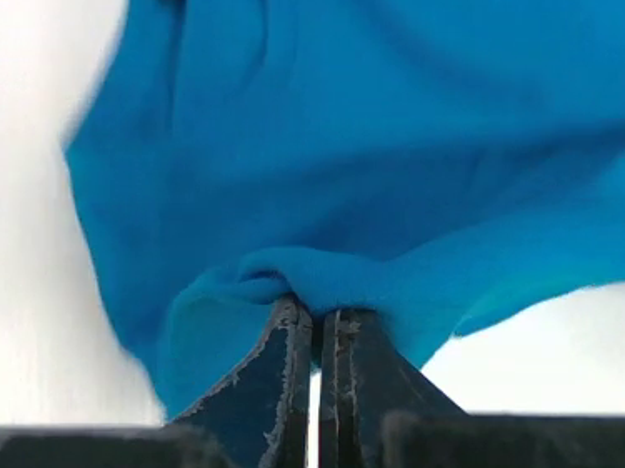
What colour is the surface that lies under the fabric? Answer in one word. White
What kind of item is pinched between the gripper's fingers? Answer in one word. Cloth
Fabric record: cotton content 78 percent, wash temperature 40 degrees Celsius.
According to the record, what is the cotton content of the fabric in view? The cotton content of the fabric is 78 percent.
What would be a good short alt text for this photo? A dark gripper pinches a fold of blue cloth above a white surface.
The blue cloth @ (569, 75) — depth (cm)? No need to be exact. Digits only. 33
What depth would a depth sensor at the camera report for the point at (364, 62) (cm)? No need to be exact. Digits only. 32
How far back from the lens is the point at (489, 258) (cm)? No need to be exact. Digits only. 22
